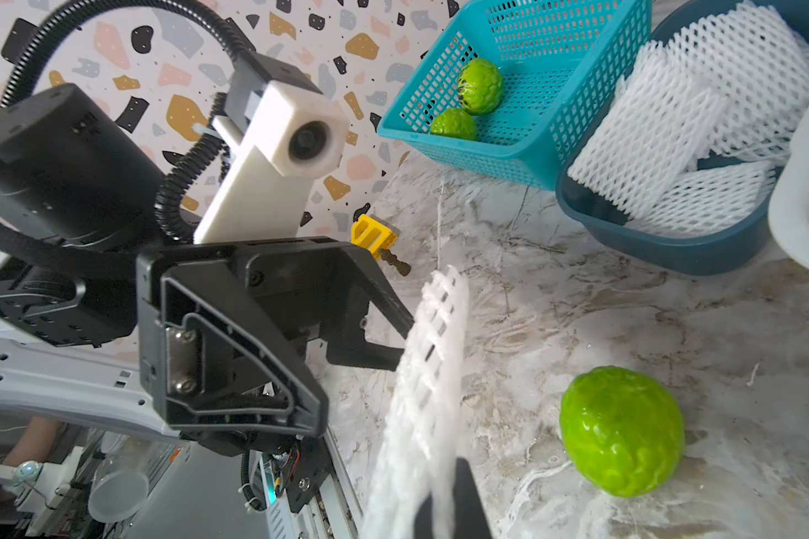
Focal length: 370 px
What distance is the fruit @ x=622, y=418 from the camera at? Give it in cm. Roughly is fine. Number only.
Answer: 22
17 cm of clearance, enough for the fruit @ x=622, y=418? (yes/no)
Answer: yes
